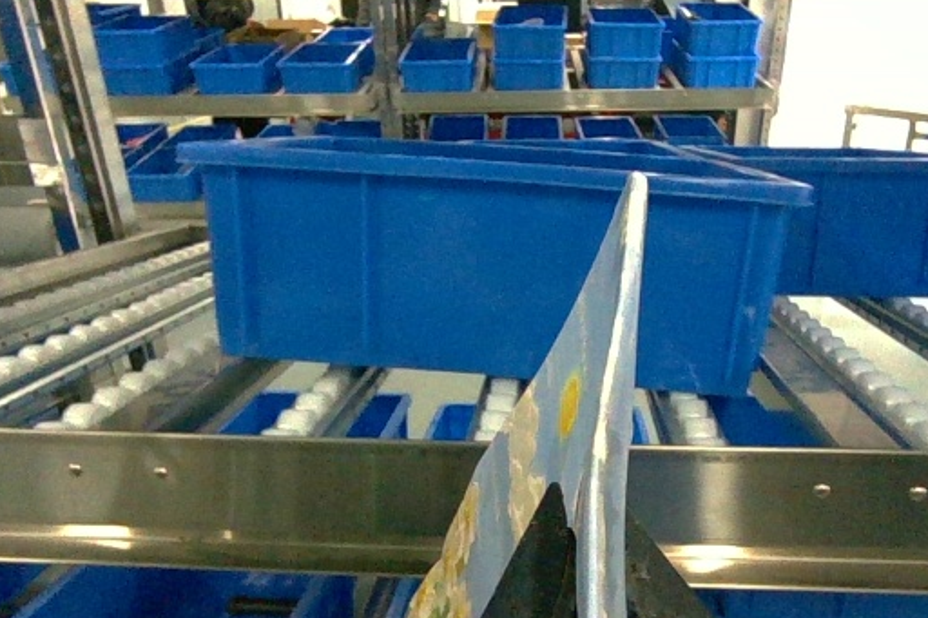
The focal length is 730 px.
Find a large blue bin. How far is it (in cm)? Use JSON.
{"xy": [368, 240], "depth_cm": 55.5}
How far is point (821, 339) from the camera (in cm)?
74.9
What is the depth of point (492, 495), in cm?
14.9
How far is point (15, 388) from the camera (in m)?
0.685
